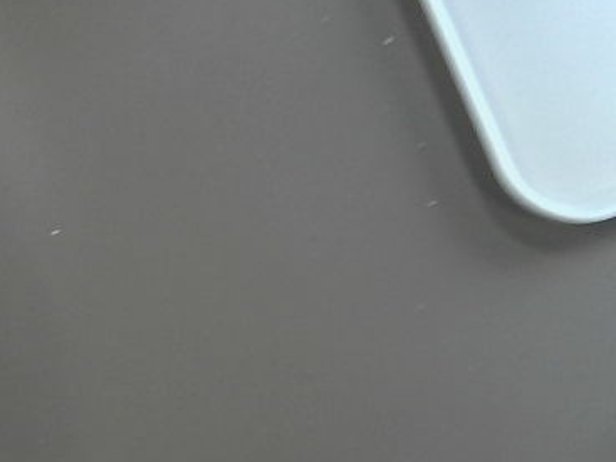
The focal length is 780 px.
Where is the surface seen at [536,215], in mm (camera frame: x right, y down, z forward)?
(101, -7, 346)

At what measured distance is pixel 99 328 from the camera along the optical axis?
12.38 inches

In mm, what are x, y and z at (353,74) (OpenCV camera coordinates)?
(20, -71, 355)

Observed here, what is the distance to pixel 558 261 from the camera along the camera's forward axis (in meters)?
0.342

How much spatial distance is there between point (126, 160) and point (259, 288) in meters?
0.079

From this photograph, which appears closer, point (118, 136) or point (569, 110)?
point (118, 136)

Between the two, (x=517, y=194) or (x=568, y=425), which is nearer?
(x=568, y=425)

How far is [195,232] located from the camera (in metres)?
0.329

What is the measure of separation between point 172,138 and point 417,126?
0.109m

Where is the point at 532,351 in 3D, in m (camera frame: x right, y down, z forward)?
(0.095, 0.051, 0.330)

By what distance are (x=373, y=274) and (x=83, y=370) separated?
0.125 m

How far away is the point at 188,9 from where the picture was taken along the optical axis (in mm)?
355

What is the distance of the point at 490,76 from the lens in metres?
0.361

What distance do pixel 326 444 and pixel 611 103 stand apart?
0.203 m

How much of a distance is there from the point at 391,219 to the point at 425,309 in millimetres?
42

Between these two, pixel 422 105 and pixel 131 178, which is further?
pixel 422 105

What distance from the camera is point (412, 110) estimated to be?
35.3 centimetres

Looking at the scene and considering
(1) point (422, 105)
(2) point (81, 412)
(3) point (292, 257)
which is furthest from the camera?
(1) point (422, 105)

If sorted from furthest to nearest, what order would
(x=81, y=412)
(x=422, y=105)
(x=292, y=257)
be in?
1. (x=422, y=105)
2. (x=292, y=257)
3. (x=81, y=412)

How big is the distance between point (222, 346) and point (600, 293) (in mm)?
164

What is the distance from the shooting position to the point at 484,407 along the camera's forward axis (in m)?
0.322

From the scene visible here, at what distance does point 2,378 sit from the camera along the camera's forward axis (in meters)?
0.305

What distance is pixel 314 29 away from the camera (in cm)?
35.9
